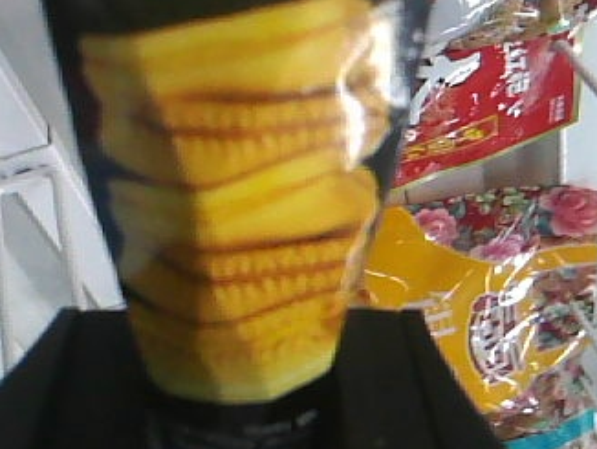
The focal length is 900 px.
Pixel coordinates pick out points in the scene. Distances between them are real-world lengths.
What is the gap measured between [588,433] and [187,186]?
680 millimetres

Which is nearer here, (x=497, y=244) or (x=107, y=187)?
(x=107, y=187)

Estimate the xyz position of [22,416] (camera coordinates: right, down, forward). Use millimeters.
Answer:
(-26, 18, 86)

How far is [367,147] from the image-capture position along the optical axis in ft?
0.25

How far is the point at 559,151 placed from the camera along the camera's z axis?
0.55 meters

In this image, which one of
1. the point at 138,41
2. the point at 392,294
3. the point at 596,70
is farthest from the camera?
the point at 392,294

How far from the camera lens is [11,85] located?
1.374ft

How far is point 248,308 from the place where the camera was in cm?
8.3

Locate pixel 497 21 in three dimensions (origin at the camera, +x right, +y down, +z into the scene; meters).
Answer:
(0.078, -0.080, 0.355)

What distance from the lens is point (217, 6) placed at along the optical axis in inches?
2.61

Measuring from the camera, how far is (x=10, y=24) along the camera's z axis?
41.3 centimetres

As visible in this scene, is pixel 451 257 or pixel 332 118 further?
pixel 451 257

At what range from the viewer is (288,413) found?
0.313 feet

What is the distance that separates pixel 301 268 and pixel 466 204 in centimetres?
50.6

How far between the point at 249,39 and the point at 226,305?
0.03 meters

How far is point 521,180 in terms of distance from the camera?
0.58 metres

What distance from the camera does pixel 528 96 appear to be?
0.47m

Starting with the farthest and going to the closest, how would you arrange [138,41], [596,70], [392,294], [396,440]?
[392,294] > [596,70] > [396,440] > [138,41]

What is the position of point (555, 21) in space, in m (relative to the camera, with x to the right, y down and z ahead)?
(0.102, -0.081, 0.363)

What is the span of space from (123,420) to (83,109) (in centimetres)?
3.5

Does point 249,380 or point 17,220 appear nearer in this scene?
point 249,380
